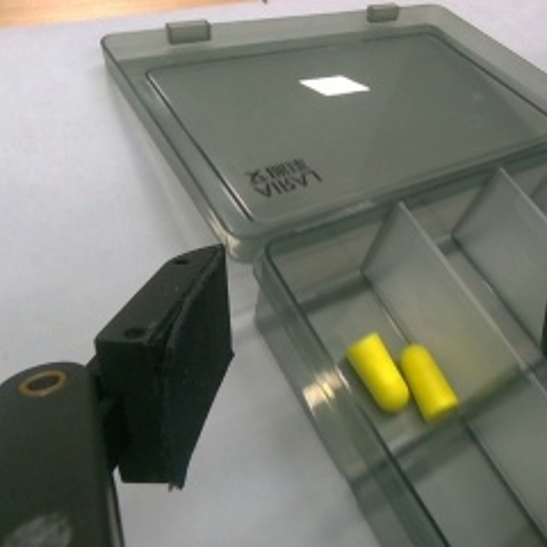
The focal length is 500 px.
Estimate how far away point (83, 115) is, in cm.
20.0
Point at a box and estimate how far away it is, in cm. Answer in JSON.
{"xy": [395, 165], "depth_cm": 23.0}
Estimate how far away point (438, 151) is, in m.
0.24
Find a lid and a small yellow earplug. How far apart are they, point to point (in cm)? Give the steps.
Lid: pixel (317, 112), depth ≈ 23.7 cm
Small yellow earplug: pixel (368, 356), depth ≈ 15.7 cm
Difference across the image ≈ 10.5 cm
Depth difference = 23.7 − 15.7 = 8.0 cm
Straight-line distance = √(difference across the image² + depth difference²) = √(10.5² + 8.0²) = 13.2 cm
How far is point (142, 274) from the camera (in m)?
0.17
